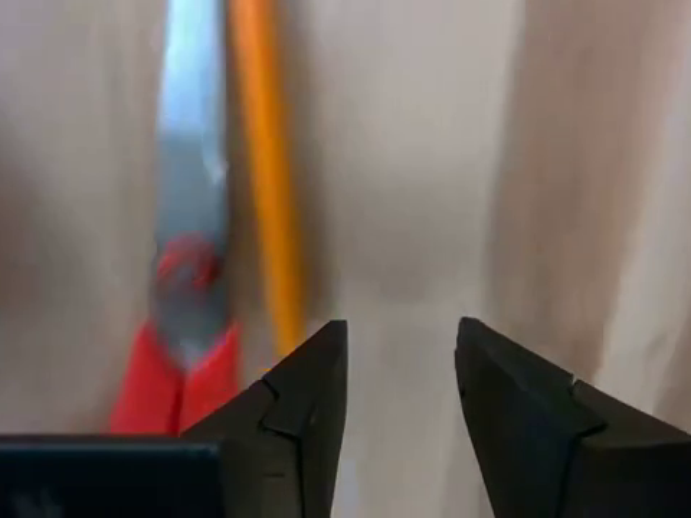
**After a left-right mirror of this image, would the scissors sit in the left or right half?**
right

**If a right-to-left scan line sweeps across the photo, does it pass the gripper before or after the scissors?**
before

